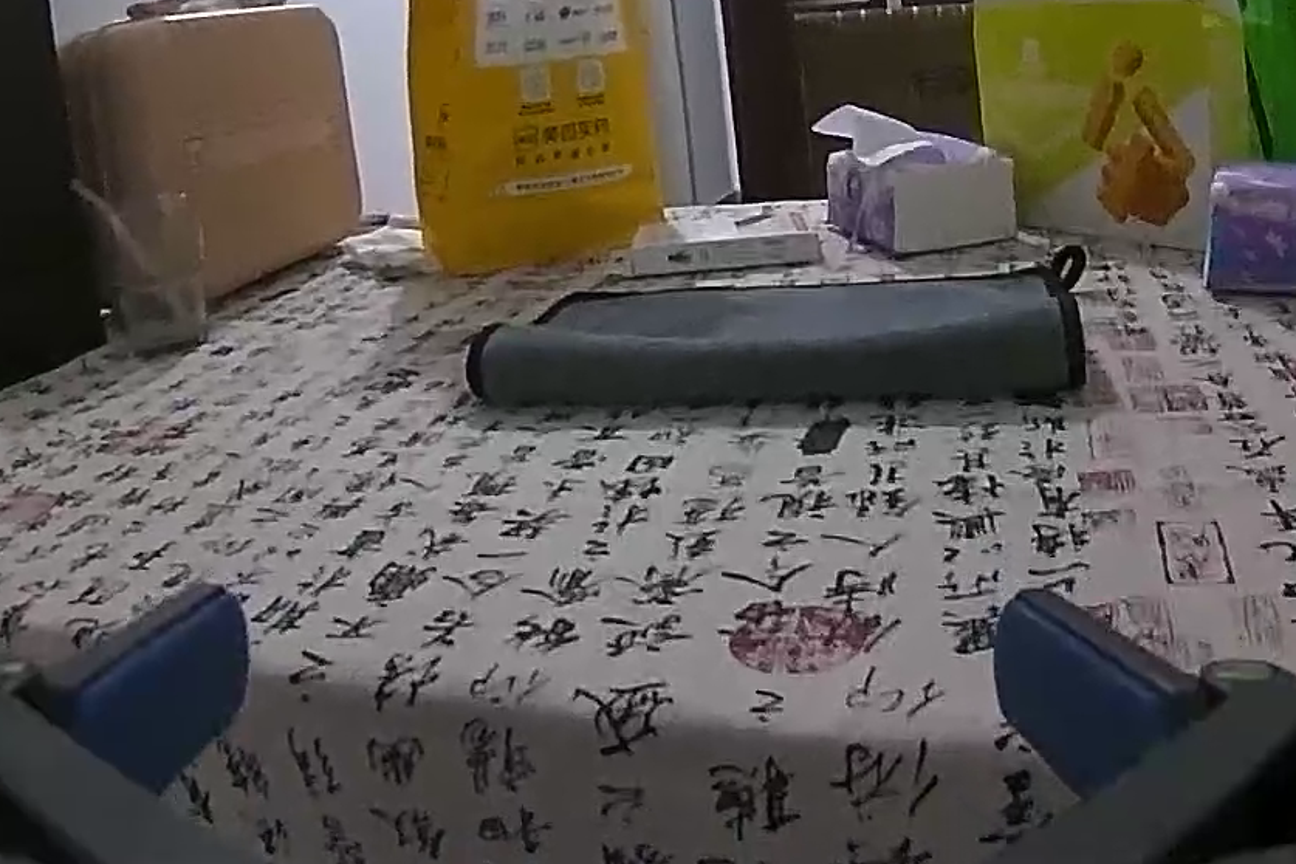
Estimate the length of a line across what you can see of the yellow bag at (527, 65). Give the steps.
Real size ≈ 18.9 cm
Opposite edges: (409, 76), (646, 54)
Size in the image = √((646 - 409)² + (76 - 54)²) = 238 px
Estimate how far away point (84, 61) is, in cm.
80.0
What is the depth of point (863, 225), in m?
0.823
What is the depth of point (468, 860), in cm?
32.0
